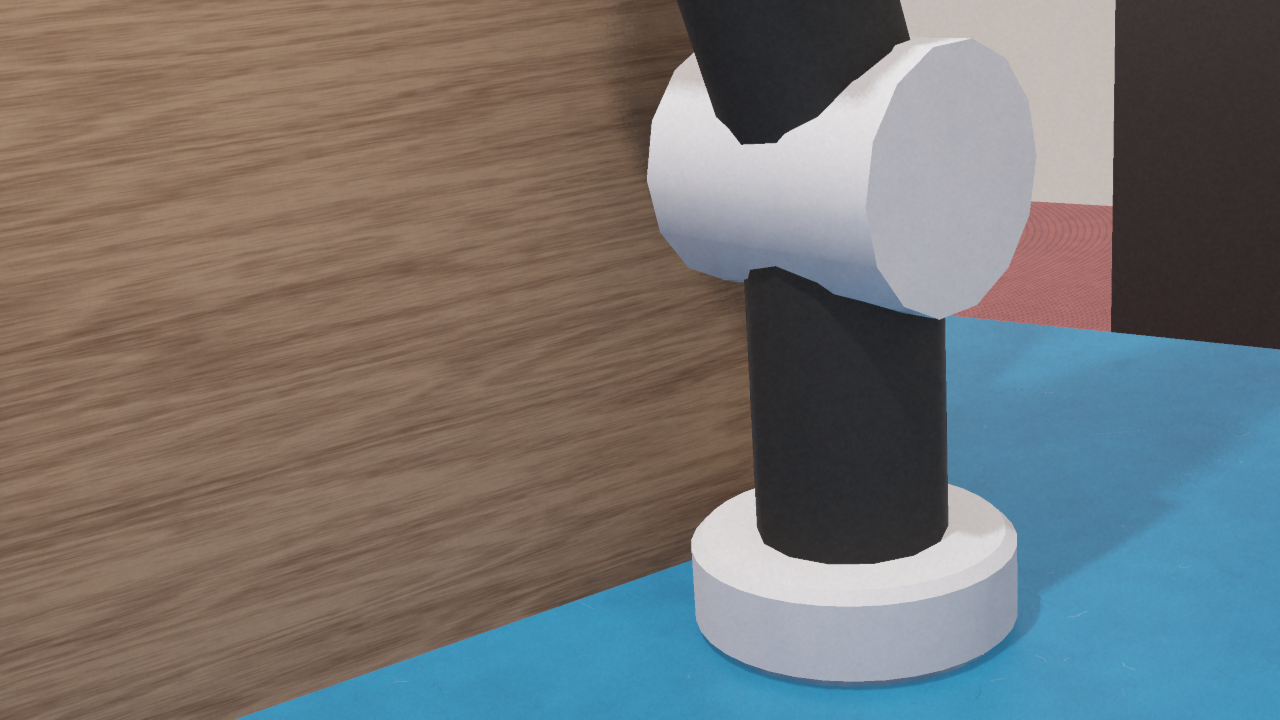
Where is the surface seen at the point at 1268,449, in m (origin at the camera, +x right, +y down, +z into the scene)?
(0.276, 0.039, 0.738)

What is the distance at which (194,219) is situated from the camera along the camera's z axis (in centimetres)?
52.1

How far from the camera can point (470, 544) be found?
23.77 inches

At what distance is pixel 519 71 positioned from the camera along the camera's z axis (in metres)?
0.58

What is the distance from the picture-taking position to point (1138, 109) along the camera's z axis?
7.280ft

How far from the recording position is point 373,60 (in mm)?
545

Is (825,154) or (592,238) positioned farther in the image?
(592,238)

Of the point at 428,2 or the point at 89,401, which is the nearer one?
the point at 89,401

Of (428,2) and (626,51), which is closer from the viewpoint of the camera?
(428,2)

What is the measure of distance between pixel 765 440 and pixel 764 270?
0.06m

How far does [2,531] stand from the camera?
50.7 cm

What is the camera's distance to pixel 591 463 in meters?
0.63

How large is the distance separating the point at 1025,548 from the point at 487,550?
211 mm

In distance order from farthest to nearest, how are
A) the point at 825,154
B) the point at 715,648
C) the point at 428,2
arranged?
the point at 715,648
the point at 428,2
the point at 825,154

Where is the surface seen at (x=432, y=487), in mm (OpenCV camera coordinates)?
(-73, 45, 590)

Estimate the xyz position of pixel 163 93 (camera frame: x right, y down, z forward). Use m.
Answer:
(-0.144, -0.081, 0.508)

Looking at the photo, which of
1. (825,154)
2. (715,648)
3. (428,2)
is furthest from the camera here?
(715,648)

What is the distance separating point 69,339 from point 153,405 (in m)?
0.03

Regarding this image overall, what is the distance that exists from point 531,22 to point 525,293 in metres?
0.09

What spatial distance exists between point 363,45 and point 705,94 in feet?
0.37

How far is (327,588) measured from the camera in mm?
574

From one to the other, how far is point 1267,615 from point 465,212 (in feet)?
1.02

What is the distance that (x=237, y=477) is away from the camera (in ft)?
1.79
